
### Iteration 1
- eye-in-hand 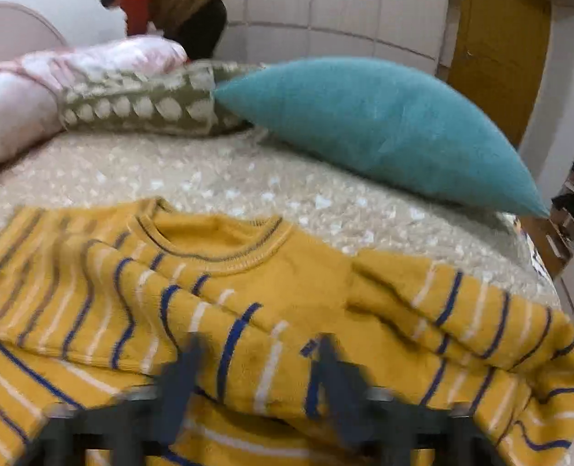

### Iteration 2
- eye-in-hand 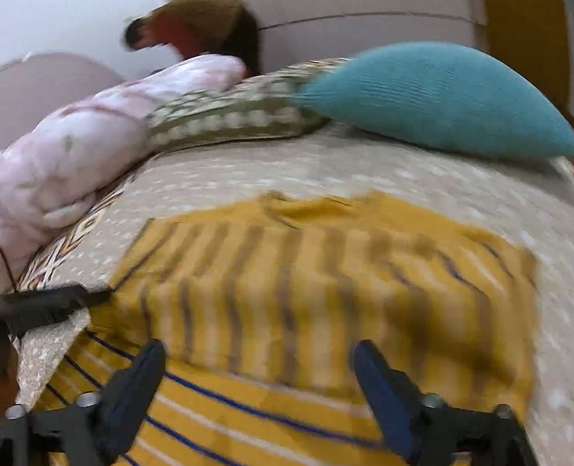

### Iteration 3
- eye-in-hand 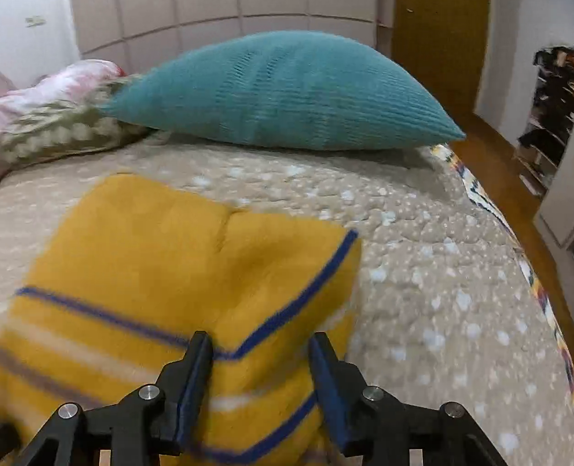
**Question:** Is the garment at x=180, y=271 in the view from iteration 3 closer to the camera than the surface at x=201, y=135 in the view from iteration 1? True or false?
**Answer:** True

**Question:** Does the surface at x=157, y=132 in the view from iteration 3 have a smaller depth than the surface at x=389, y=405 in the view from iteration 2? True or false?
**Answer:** False

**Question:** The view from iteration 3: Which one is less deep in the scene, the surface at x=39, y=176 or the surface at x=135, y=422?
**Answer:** The surface at x=135, y=422

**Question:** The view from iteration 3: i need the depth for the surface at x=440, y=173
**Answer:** 30.8 centimetres

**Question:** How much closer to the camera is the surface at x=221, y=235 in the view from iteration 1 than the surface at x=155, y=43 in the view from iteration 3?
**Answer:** 123.0 centimetres

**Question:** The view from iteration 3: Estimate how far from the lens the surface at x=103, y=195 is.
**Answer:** 17.1 centimetres

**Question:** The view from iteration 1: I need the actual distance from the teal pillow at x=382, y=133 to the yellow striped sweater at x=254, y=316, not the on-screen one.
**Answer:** 23.5 centimetres

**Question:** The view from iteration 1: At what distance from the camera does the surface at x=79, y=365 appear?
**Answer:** 14.1 centimetres

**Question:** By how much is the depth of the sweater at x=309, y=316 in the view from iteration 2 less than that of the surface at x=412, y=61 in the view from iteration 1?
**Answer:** 125.8 centimetres

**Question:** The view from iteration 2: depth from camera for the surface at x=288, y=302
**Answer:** 18.4 centimetres

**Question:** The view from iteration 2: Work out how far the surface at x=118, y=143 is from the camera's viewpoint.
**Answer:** 54.3 centimetres

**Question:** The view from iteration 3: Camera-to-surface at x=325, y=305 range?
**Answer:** 12.9 centimetres

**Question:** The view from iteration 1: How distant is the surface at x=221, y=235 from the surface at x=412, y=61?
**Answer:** 185.9 centimetres

